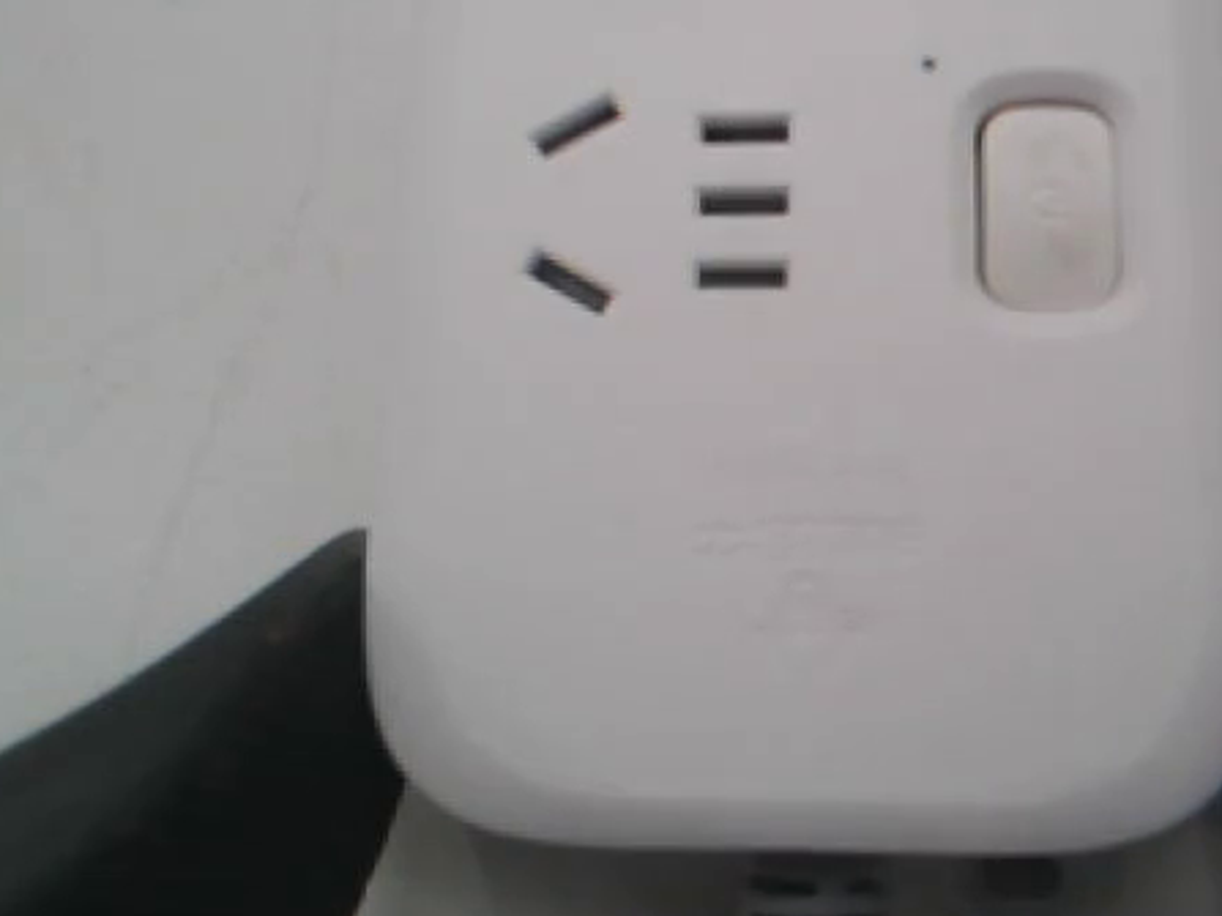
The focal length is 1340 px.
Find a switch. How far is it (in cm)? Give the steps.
Location: (1045, 157)
Opposite edges: (1049, 105), (1049, 310)
Size in the image = 310 - 105 = 205 px
Actual size ~ 1.7 cm
Distance from the camera = focal length * actual size / size in the image = 1340 * 1.7 / 205 = 11.1 cm
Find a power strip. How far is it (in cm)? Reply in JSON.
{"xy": [821, 518], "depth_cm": 10.5}
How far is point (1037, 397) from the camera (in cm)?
10.6
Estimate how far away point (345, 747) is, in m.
0.107
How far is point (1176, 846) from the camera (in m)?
0.126
